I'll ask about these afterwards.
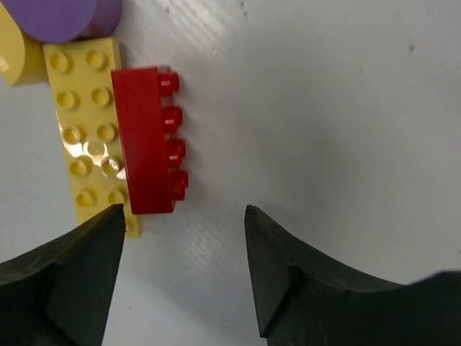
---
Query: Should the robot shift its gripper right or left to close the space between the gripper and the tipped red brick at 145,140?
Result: left
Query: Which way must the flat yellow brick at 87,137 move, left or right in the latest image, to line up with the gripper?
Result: right
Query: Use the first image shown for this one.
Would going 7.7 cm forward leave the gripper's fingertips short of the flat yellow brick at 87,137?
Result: no
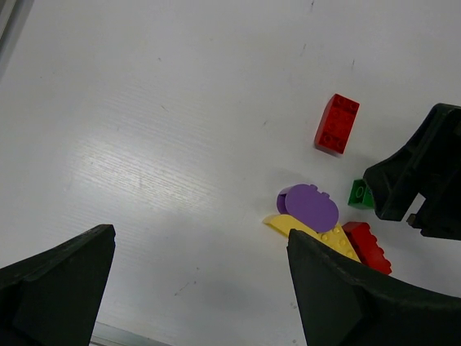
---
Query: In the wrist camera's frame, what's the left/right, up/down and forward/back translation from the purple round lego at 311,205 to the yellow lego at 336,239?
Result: 3.2 cm right, 3.8 cm down, 1.2 cm forward
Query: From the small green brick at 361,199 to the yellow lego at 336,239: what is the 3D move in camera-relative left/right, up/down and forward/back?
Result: 3.4 cm left, 4.5 cm down, 1.2 cm back
